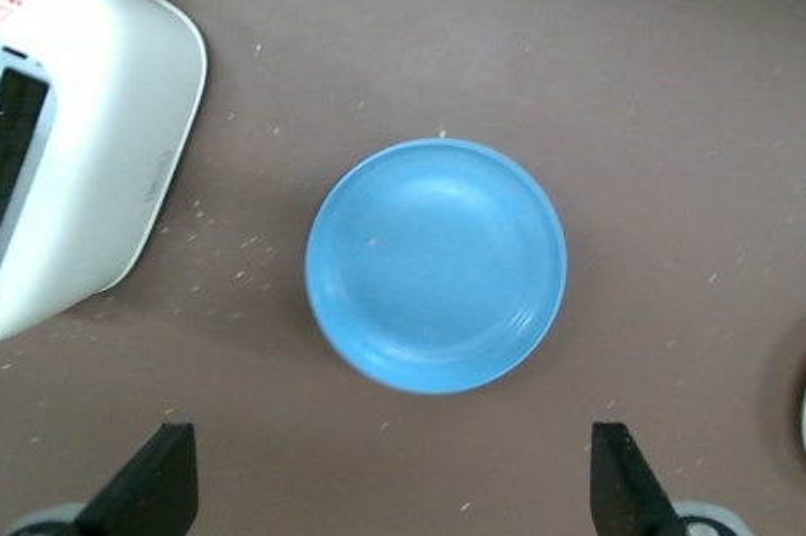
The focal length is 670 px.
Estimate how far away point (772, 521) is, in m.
0.578
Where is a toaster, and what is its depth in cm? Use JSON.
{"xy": [83, 82], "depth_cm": 35.3}
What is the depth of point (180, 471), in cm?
14.1
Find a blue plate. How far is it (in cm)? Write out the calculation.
Pixel: (438, 249)
Opposite edges: (345, 356), (526, 175)
Size in the image = sqrt((526 - 345)**2 + (356 - 175)**2) = 256 px
True size ~ 19.8 cm
Depth = focal length * true size / size in the image = 670 * 19.8 / 256 = 51.8 cm
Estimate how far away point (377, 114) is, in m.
0.523
